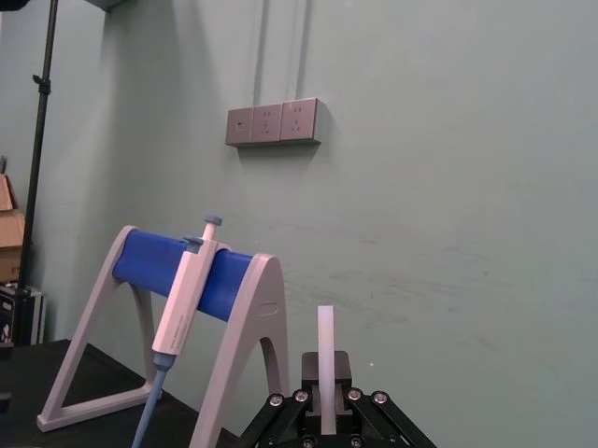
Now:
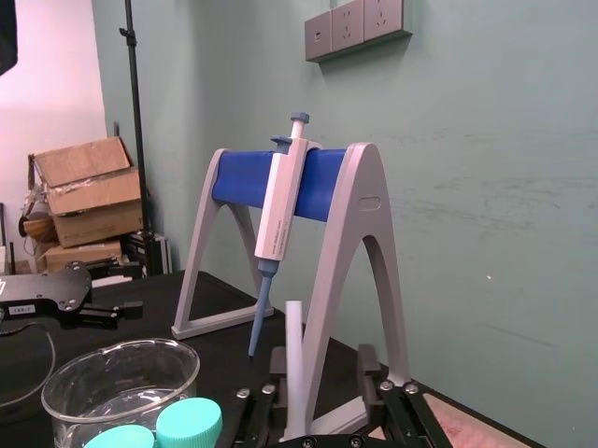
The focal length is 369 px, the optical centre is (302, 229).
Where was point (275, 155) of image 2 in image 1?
[185, 253]
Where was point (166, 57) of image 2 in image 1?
[81, 105]
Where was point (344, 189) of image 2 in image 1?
[246, 296]
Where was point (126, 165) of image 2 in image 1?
[8, 207]
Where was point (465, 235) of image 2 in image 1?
[353, 324]
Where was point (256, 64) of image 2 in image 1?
[176, 135]
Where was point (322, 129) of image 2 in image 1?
[234, 207]
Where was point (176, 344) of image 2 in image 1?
out of view
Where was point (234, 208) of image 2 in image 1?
[134, 286]
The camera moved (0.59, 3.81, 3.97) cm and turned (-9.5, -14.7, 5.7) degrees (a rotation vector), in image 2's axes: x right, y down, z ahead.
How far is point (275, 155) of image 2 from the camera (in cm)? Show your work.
Match in image 1: (185, 253)
Lens distortion: small
Corrected for the turn = (185, 253) rotated by (9.5, 14.7, -5.7) degrees = (283, 198)
Parallax in y = 198 - 155 = 43 px
Pixels from centre = 198 - 229 = -31 px
Depth = (focal length * move down - pixels from centre * move ahead) / parallax = (369 * 3.81 - (-31) * 3.97) / 43 = (1405.89 - (-123.07)) / 43 = 1528.96 / 43 = 35.6 cm
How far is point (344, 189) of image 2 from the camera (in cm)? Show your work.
Match in image 1: (246, 296)
Lens distortion: small
Corrected for the turn = (246, 296) rotated by (9.5, 14.7, -5.7) degrees = (345, 234)
Parallax in y = 234 - 189 = 45 px
Pixels from centre = 234 - 229 = 5 px
Depth = (focal length * move down - pixels from centre * move ahead) / parallax = (369 * 3.81 - 5 * 3.97) / 45 = (1405.89 - 19.85) / 45 = 1386.04 / 45 = 30.8 cm
